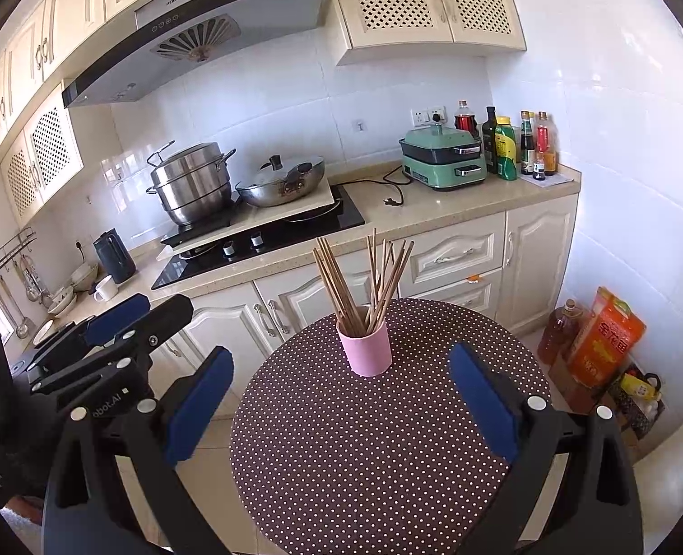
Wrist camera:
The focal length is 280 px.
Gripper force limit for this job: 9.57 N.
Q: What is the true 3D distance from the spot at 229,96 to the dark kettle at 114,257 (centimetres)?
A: 87.0
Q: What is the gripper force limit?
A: The gripper force limit is 9.57 N.
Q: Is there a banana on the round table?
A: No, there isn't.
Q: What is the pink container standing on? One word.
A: Table
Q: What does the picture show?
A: A kitchen with pots on a stove, bottles and appliances on the counter, and a robot gripper over a round polka-dot table holding a pink cup of sticks.
